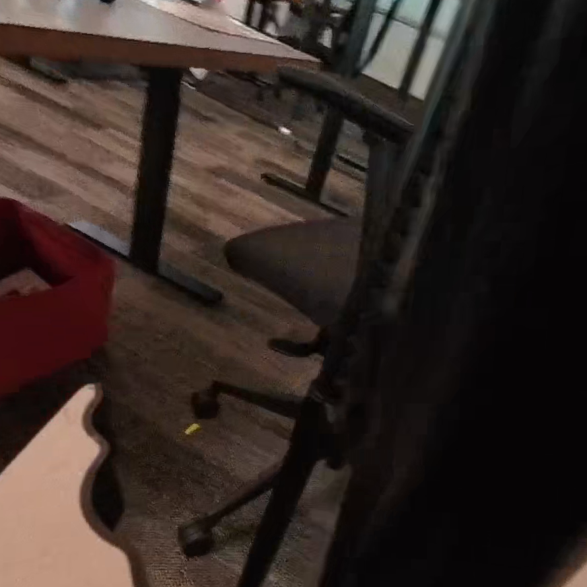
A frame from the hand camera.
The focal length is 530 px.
What depth does the camera see the table leg at pixel (156, 173) at?
A) 7.792 metres B) 3.622 metres C) 16.767 metres D) 1.683 metres
D
Where along the depth axis is the spot at (94, 438), counting from the camera?
A) 0.102 metres B) 0.054 metres
A
How far off is the spot at (535, 531) from whoever took this picture?
A) 0.022 metres B) 0.047 metres
B
What is the depth value of the spot at (61, 420)?
A) 0.069 metres B) 0.108 metres
B
How far does the camera sit from the spot at (453, 263)?
A) 0.047 metres B) 0.031 metres C) 0.073 metres D) 0.020 metres
A
In this picture, how far from the camera is the spot at (268, 98)?
A) 2.349 metres B) 4.787 metres
B
Looking at this photo, what's the depth of the spot at (545, 311)?
A) 0.011 metres B) 0.042 metres C) 0.022 metres D) 0.080 metres
B
